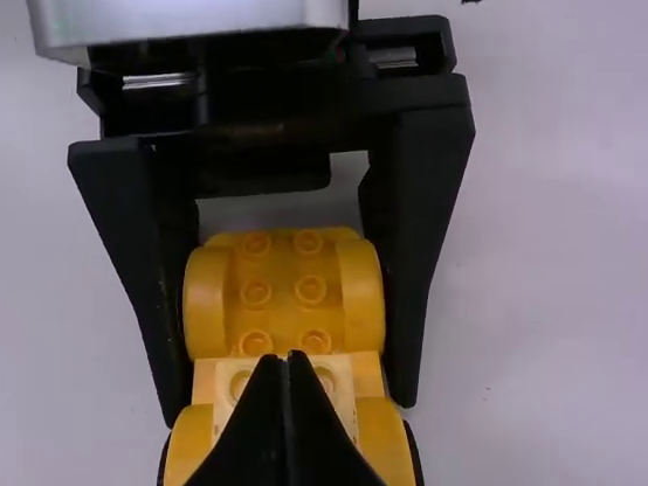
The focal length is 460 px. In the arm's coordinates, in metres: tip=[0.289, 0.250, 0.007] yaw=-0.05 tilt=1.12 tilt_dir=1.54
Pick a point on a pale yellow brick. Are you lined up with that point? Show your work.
Pale yellow brick: at (364, 369)
Where the gripper would land if lowered straight down: (292, 432)
Gap right in the image ~ 0.020 m
Gap up in the image ~ 0.009 m
Image right, in the arm's axes = (cos(yaw), sin(yaw)) = (cos(-0.05), sin(-0.05)) = (0.999, -0.050)
Image up, in the arm's axes = (-sin(yaw), cos(yaw)) = (0.050, 0.999)
Move = gap right * image right + gap up * image up = 0.020 * (0.999, -0.050) + 0.009 * (0.050, 0.999) = (0.020, 0.008) m
New position = tip + move = (0.289, 0.250) + (0.020, 0.008) = (0.309, 0.258) m
Length of the move = sqrt(0.020**2 + 0.008**2) = 0.022 m
Lined up (within 0.02 m)? 0.022 >= 0.02, so no
